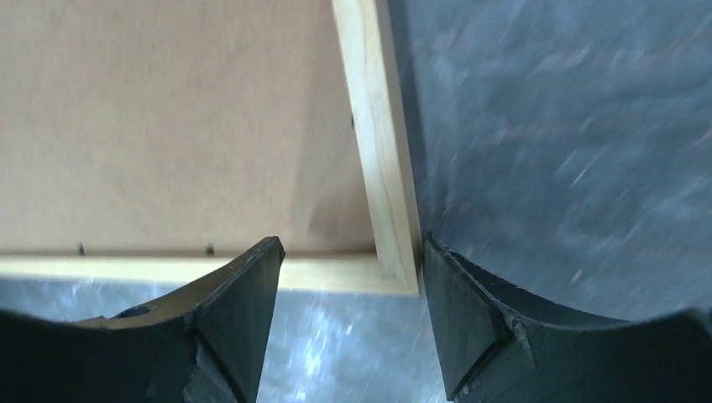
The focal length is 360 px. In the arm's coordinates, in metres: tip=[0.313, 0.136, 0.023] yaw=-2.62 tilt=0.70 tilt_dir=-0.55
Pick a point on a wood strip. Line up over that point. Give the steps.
Wood strip: at (369, 54)
Spot straight below the gripper: (362, 231)
Offset right in the picture ≈ 0.006 m
Offset up in the picture ≈ 0.073 m
Picture right, in the arm's axes = (cos(yaw), sin(yaw)) = (cos(-2.62), sin(-2.62)) = (-0.867, -0.498)
Picture up, in the arm's axes = (-sin(yaw), cos(yaw)) = (0.498, -0.867)
Move = offset right × picture right + offset up × picture up = 0.006 × (-0.867, -0.498) + 0.073 × (0.498, -0.867) = (0.031, -0.066) m
Target = tip + move = (0.313, 0.136) + (0.031, -0.066) = (0.344, 0.070) m
Length of the move = √(0.031² + (-0.066)²) = 0.073 m
Lined up before moving (within 0.02 m)? 0.073 ≥ 0.02, so no
